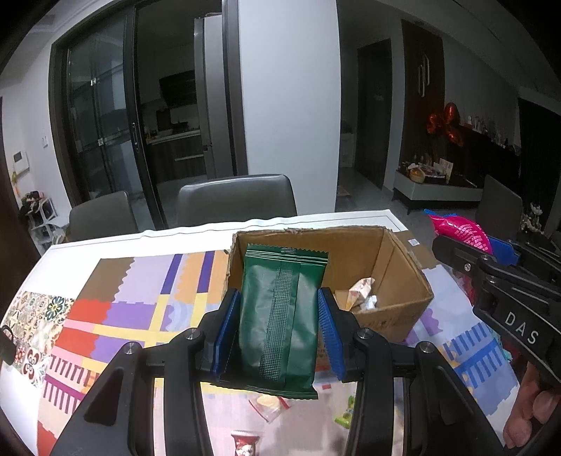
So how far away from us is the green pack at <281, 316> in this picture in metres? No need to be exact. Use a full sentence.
The camera sees the green pack at <281, 316> at a depth of 0.1 metres.
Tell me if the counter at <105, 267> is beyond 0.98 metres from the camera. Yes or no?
No.
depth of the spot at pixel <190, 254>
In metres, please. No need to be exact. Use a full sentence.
From the viewpoint of this photo, the spot at pixel <190, 254> is 0.5 metres away.
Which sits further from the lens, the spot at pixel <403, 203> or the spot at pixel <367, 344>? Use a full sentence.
Of the spot at pixel <367, 344> and the spot at pixel <403, 203>, the more remote from the camera is the spot at pixel <403, 203>.
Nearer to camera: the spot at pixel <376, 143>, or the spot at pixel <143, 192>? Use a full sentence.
Comparing how far the spot at pixel <376, 143> and the spot at pixel <143, 192> are from the camera, the nearer is the spot at pixel <143, 192>.
